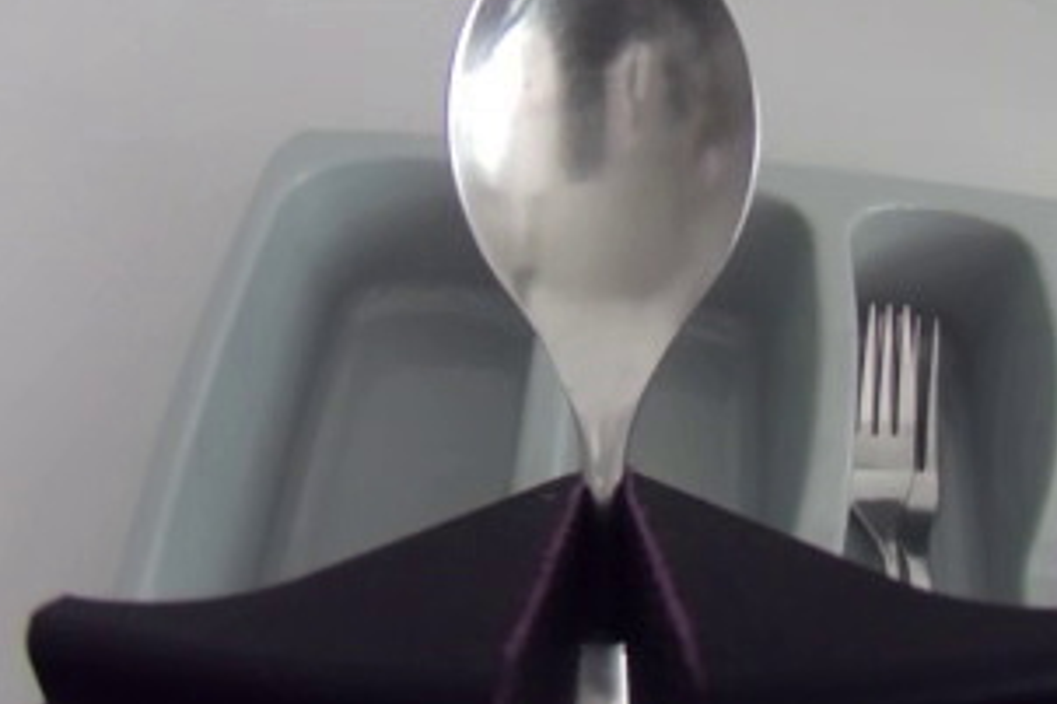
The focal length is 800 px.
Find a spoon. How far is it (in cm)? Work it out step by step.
Pixel: (600, 78)
Edge pixels: (487, 256), (758, 132)
Apparent size = sqrt((758 - 487)^2 + (256 - 132)^2) = 298 px
Real size ≈ 3.7 cm
Distance from the camera = focal length * real size / apparent size = 800 * 3.7 / 298 = 9.9 cm
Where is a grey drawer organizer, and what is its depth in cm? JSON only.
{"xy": [369, 411], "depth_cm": 22.3}
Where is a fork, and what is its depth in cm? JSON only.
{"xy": [897, 390], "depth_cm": 21.8}
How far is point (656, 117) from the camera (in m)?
0.095
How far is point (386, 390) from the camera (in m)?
0.227
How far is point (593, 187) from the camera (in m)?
0.095
